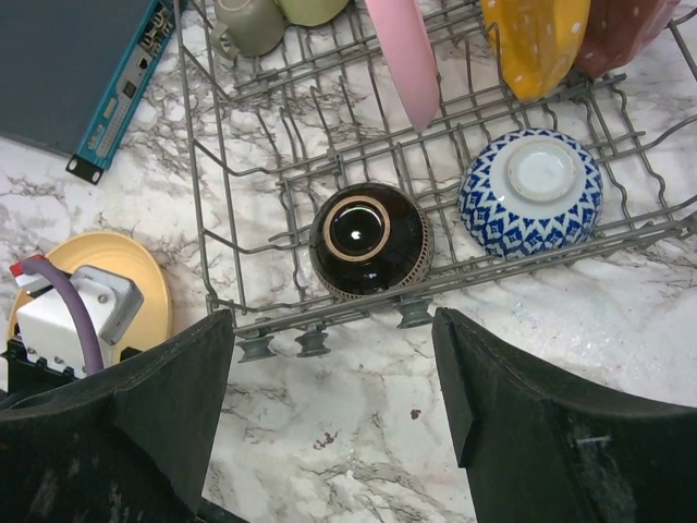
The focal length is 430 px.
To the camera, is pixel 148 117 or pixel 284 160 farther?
pixel 148 117

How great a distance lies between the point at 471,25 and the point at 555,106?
0.123 m

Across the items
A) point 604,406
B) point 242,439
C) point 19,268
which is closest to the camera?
point 604,406

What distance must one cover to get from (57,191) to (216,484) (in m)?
0.393

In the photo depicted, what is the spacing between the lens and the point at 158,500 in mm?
94

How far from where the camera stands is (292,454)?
1.241ft

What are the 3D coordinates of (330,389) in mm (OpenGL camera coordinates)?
(-19, -112, -383)

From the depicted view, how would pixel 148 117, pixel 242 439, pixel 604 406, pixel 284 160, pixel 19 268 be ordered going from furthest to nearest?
pixel 148 117 > pixel 284 160 > pixel 242 439 > pixel 19 268 > pixel 604 406

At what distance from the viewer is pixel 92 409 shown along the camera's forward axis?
0.235 feet

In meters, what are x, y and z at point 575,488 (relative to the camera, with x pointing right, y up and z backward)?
(0.032, -0.032, -0.061)

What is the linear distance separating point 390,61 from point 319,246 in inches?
5.83

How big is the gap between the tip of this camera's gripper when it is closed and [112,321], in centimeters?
18.7

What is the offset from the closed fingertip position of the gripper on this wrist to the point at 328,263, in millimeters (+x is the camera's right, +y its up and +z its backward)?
(-13, 21, -197)

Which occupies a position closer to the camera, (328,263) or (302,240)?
(328,263)

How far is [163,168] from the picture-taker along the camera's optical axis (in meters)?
0.481

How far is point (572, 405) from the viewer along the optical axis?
0.067 meters

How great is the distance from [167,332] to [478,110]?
37.2 centimetres

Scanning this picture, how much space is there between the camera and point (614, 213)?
35.6 centimetres

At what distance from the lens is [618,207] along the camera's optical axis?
1.169 ft

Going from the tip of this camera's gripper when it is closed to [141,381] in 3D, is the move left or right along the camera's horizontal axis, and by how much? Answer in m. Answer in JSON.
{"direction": "left", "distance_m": 0.038}

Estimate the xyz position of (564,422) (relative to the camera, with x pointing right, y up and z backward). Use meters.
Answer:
(0.031, -0.023, -0.062)

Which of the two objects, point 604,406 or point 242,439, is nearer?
point 604,406

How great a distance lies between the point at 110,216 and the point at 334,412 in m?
0.338

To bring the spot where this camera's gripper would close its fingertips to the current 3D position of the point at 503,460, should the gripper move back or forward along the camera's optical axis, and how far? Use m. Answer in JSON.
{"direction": "back", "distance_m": 0.061}

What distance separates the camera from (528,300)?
359mm

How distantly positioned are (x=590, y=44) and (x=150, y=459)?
406 millimetres

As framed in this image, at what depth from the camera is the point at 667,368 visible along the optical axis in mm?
325
